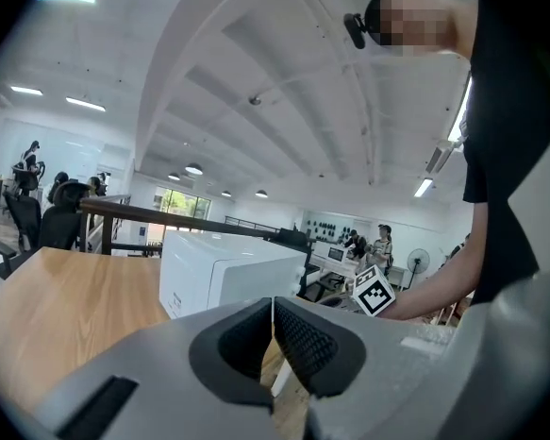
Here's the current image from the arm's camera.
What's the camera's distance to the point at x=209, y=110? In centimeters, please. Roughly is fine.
286 cm.
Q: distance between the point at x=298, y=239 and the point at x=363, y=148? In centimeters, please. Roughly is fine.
My estimate is 316 cm.
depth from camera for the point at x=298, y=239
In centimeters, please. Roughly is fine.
174 cm, roughly.
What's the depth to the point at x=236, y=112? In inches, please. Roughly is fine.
Around 114 in.
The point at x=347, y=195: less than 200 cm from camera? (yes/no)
No.
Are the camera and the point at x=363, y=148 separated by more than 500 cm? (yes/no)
No.
